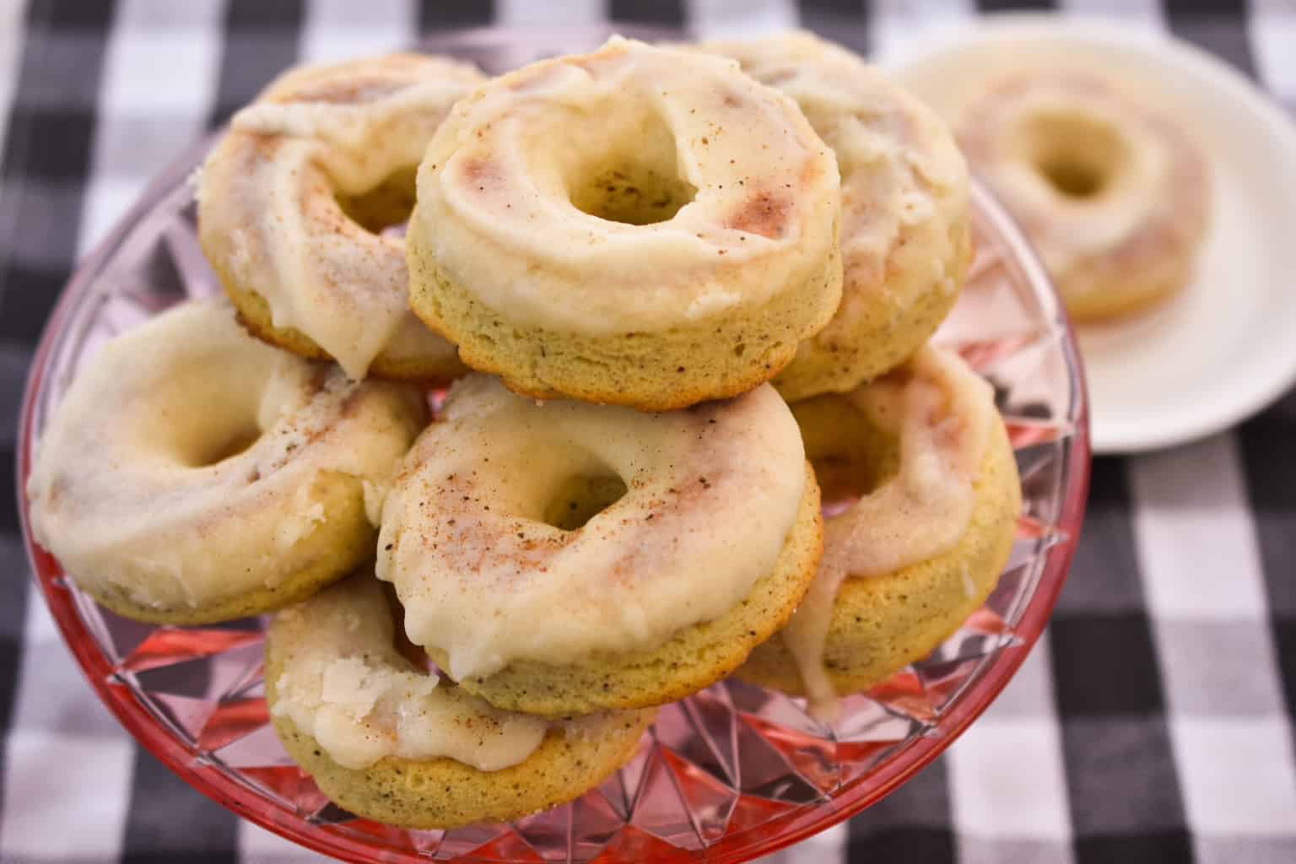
**Question:** Estimate the camera's range to the donut hole at (629, 171). Measure in cm. A rough figure will do.
**Answer:** 37cm.

**Question:** Give me the range from the camera to the donut at (599, 546). Measure in cm. A rough figure will do.
**Answer:** 33cm.

**Question:** How far from the donut hole at (629, 171) is the donut at (599, 546) (cm)? A rough figure will do.
**Answer:** 8cm.

**Question:** Could you figure out which of the spot at pixel (1150, 267) and the spot at pixel (614, 647) is farther away?
**Answer:** The spot at pixel (1150, 267).

**Question:** At what distance from the camera does the spot at pixel (1202, 409) appear (cm)? A rough figure will do.
**Answer:** 52cm.

